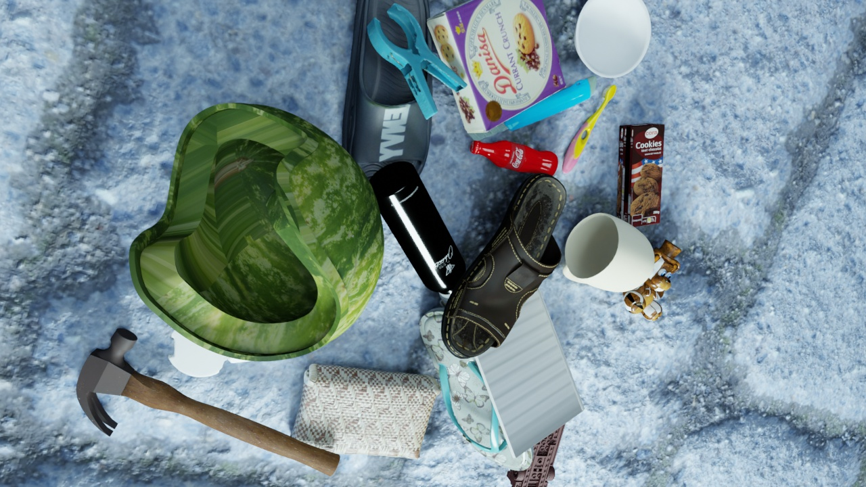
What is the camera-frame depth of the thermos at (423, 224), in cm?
77.3
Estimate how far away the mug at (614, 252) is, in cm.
87.0
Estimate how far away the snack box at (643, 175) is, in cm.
88.2
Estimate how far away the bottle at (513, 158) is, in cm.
81.1
